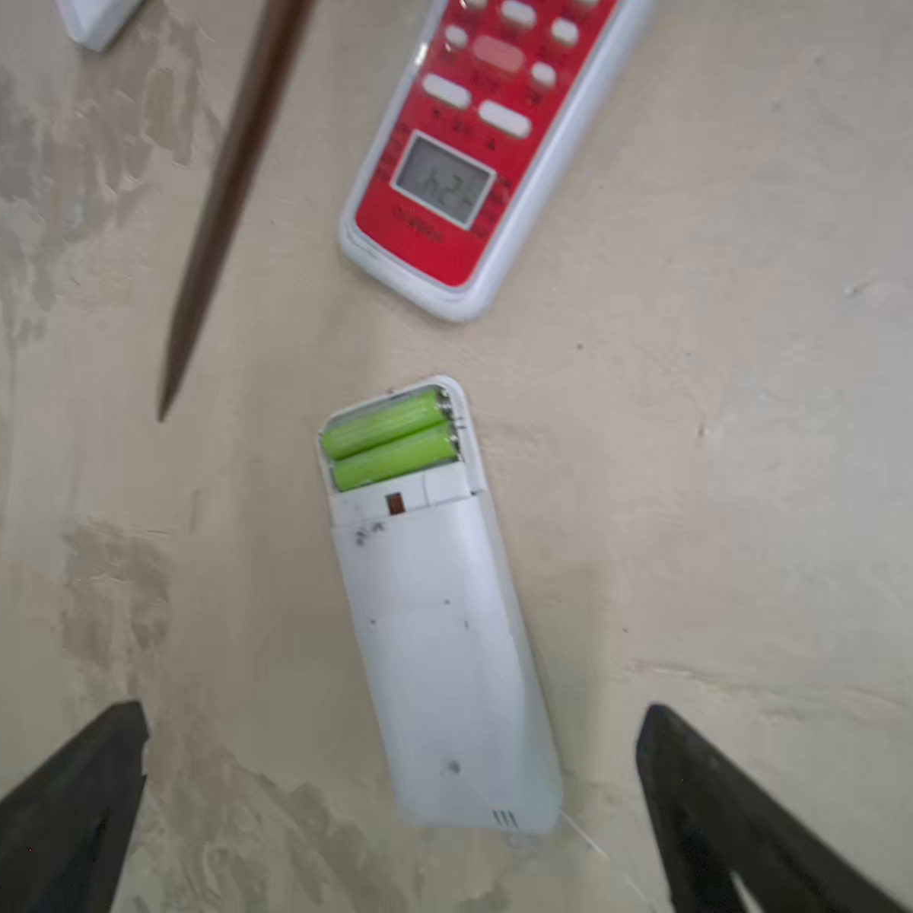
Input: Identify whether the white plastic remote control is left or right of the gripper in the image. Format: JSON
Output: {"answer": "right"}
Input: how far in front of the tool tip is the white plastic remote control, along the approach
Report lengths in cm. A rough figure will do. Format: JSON
Output: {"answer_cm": 5}
